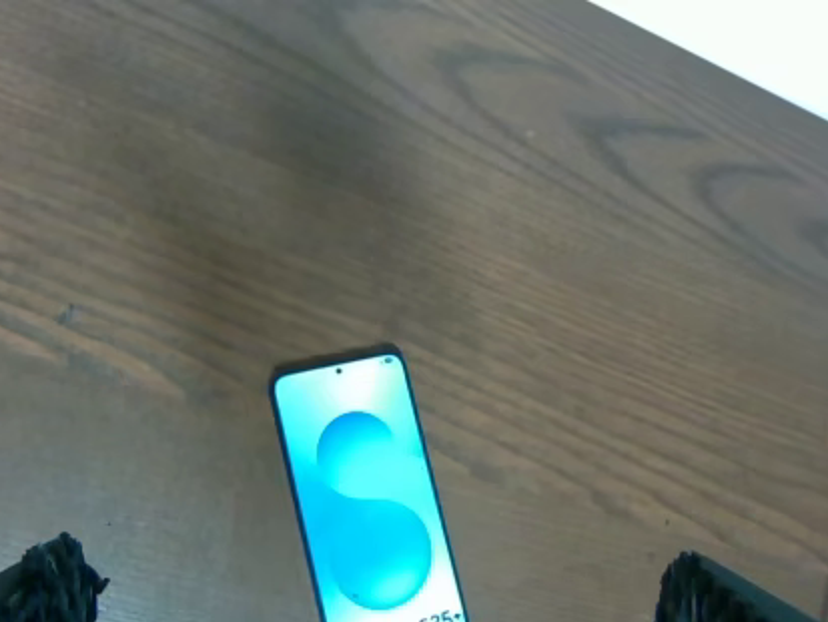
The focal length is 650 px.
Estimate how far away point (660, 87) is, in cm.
46.6
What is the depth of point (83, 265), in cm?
32.4
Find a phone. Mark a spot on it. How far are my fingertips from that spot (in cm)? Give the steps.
Where the fingertips would meet: at (369, 592), depth: about 9.5 cm
Phone: at (363, 490), depth: about 33.6 cm
Ahead = object depth - fingertip depth = 33.6 - 9.5 = 24.1 cm
Right of the fingertips: about -0.5 cm
Down from the fingertips: about 3.3 cm
Total distance = sqrt(ahead^2 + right^2 + down^2) = sqrt(24.1^2 + (-0.5)^2 + 3.3^2) = 24.3 cm
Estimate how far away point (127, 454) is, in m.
0.314
